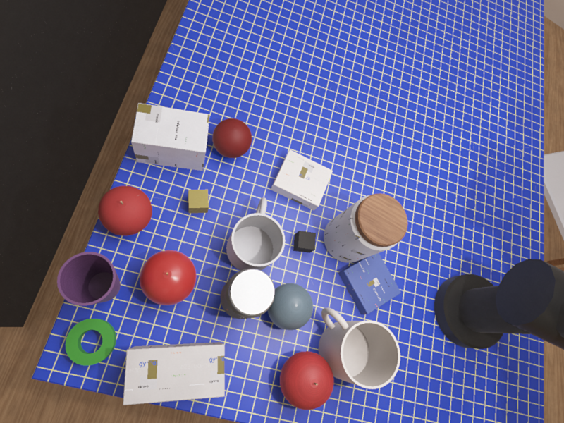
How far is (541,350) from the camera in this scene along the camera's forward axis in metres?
0.718

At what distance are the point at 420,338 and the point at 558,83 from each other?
221.9 cm

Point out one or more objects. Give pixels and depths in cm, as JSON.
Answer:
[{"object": "mug", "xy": [361, 350], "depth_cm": 63.3}, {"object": "ball", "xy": [232, 138], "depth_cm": 61.9}, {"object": "cube", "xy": [198, 201], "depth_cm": 61.0}, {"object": "cup", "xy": [88, 279], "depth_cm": 55.8}]

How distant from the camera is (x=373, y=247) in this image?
0.555 m

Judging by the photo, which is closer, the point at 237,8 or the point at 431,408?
the point at 431,408

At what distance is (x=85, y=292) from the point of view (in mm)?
543

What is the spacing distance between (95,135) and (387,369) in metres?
1.241

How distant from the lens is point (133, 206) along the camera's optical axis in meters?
0.548

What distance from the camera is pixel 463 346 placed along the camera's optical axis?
2.193ft

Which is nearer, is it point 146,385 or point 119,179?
point 146,385

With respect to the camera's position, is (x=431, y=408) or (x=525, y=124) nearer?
(x=431, y=408)

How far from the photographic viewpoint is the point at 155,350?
49.1 cm

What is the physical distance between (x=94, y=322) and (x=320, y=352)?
34.1cm

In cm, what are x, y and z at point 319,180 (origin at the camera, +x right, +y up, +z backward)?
(6.7, 5.4, -67.6)

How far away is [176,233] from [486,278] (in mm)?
582

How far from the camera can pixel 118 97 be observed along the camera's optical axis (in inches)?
57.93

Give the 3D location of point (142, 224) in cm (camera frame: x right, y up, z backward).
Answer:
(-20.6, -1.9, -56.3)

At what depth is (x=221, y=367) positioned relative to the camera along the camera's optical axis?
19.84 inches
